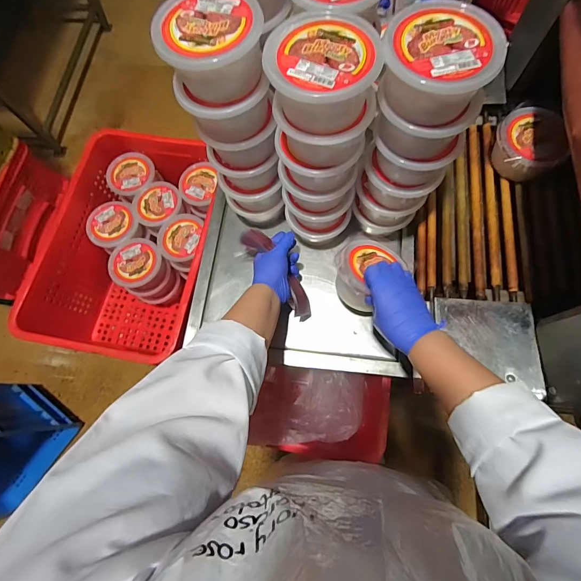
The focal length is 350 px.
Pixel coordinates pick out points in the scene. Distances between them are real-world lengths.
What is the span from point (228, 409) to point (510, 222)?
1.773ft

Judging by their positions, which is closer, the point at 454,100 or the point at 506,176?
the point at 454,100

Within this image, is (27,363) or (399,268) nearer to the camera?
(399,268)

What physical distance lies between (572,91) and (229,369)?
560mm

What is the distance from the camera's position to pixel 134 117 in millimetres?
1678

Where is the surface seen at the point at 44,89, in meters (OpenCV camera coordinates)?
(-1.263, -1.038, 1.802)

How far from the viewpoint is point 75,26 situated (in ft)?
6.190

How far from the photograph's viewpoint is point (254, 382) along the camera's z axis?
44.0cm

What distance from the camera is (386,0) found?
1.791ft

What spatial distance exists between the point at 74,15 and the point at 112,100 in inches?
29.92

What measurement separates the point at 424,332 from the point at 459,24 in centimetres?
34.6

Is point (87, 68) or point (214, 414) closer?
point (214, 414)

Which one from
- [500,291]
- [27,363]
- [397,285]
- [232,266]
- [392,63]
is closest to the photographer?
[392,63]

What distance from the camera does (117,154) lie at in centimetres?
87.4

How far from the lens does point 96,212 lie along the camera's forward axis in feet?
2.794

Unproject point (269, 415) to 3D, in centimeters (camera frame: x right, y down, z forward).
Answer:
(-4.0, 25.4, 73.4)

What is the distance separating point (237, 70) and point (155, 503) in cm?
40.7

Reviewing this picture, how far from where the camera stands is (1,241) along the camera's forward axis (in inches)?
47.74

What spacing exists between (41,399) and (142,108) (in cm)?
134.3

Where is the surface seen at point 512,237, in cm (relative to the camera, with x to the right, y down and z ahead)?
(37.9, -9.1, 57.4)

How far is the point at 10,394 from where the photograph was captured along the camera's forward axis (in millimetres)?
1281

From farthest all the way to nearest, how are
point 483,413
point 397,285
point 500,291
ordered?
point 500,291 → point 397,285 → point 483,413

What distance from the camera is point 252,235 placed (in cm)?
62.5
